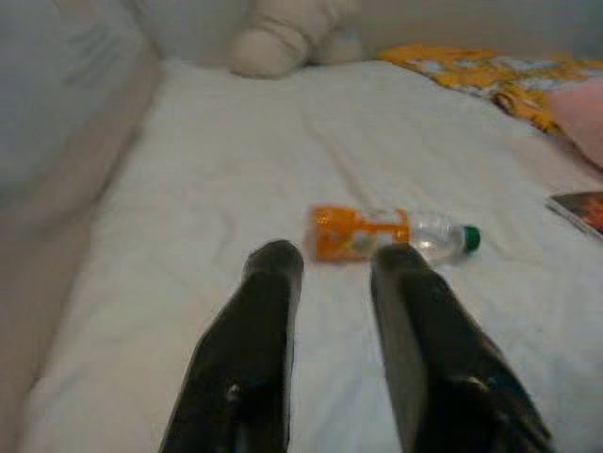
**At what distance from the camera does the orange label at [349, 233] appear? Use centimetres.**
38.5

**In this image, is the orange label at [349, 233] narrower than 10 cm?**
yes

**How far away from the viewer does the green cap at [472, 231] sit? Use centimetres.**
41.9

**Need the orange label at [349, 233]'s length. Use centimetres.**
9.7

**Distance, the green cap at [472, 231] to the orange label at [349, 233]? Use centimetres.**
14.3

